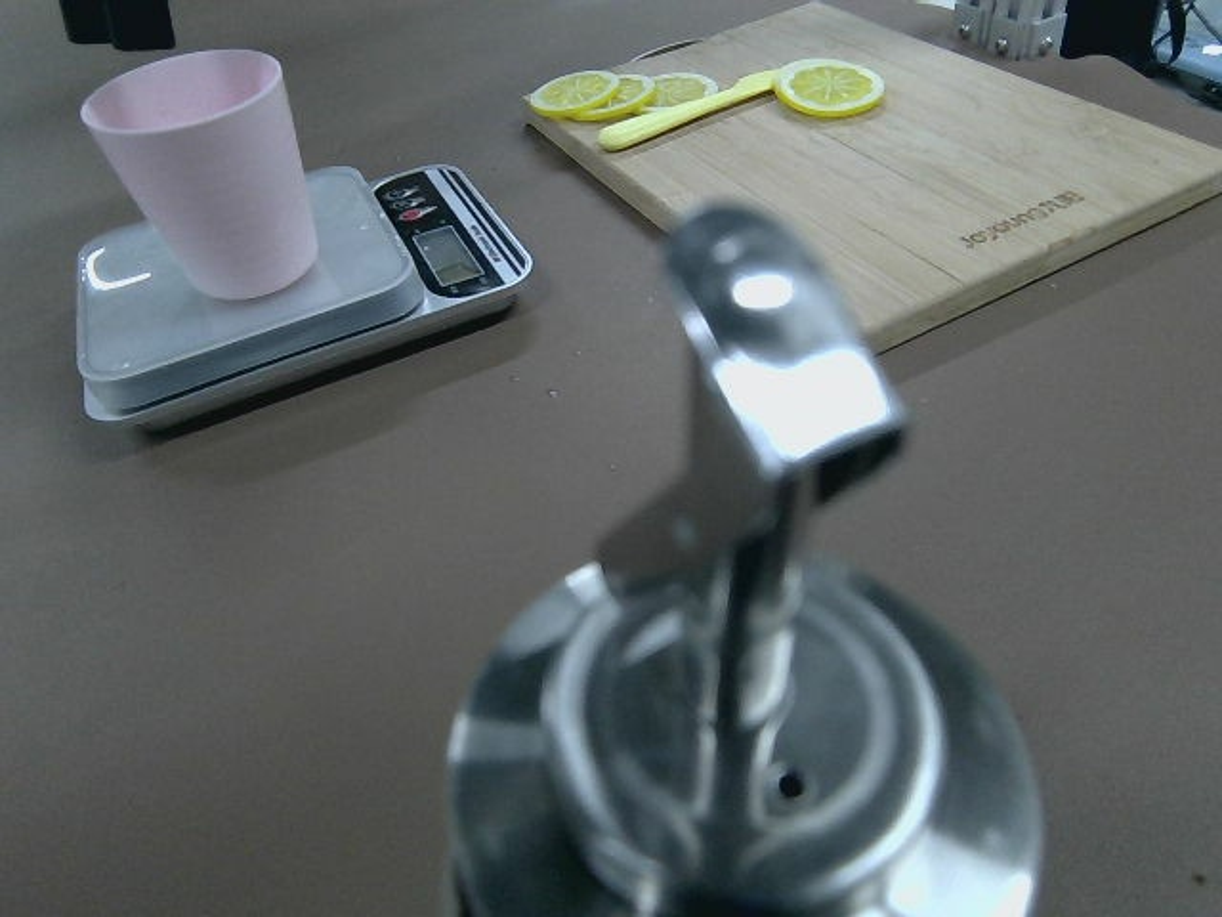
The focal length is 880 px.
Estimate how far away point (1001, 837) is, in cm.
15.1
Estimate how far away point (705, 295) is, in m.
0.100
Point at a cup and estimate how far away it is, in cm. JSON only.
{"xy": [193, 128], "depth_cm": 32.0}
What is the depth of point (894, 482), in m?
0.317
